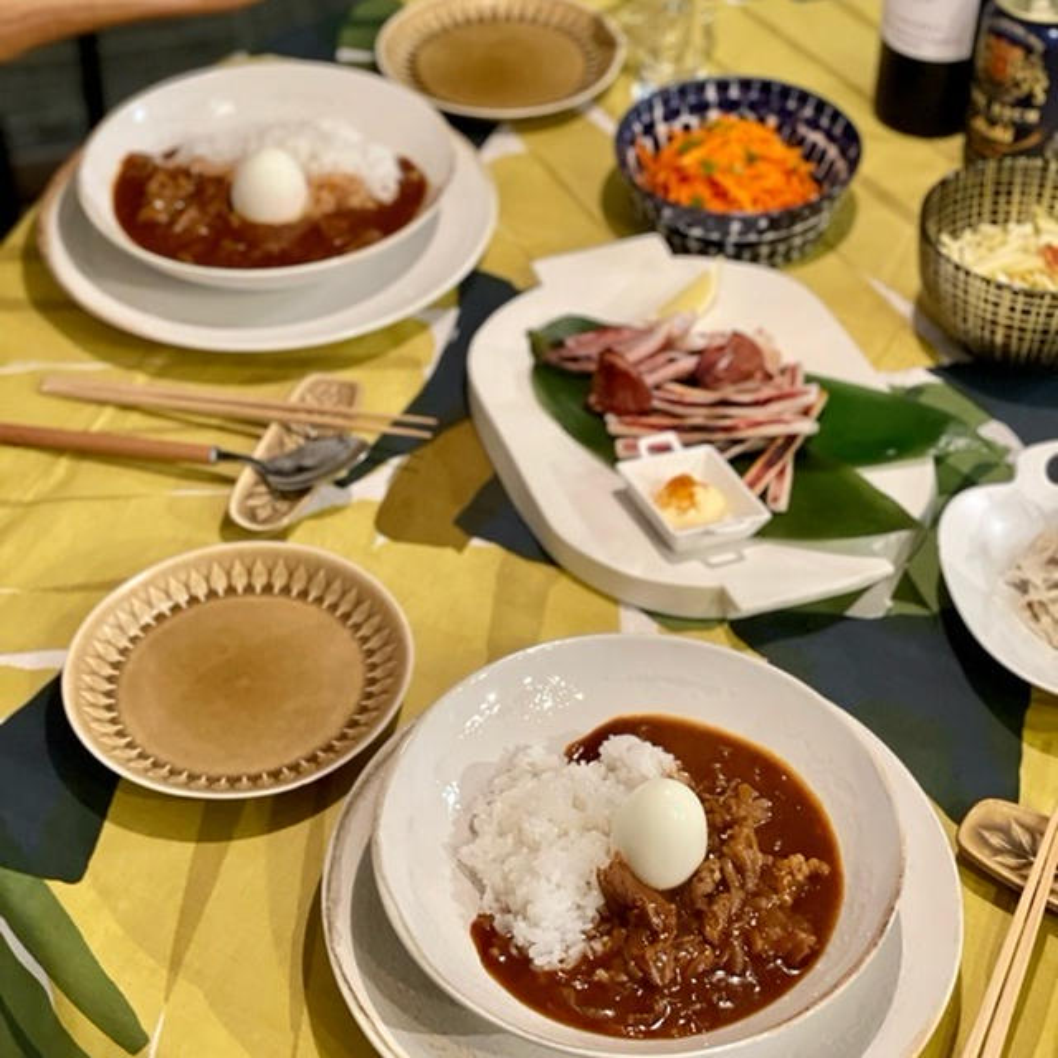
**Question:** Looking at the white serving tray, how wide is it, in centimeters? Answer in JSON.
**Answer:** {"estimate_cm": 23.7}

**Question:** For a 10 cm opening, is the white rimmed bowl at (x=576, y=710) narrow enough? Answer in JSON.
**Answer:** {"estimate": false}

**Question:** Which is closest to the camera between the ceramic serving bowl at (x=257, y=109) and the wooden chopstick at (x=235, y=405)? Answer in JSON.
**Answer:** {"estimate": "wooden chopstick"}

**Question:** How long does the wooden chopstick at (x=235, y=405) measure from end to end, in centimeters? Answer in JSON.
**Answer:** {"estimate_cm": 21.0}

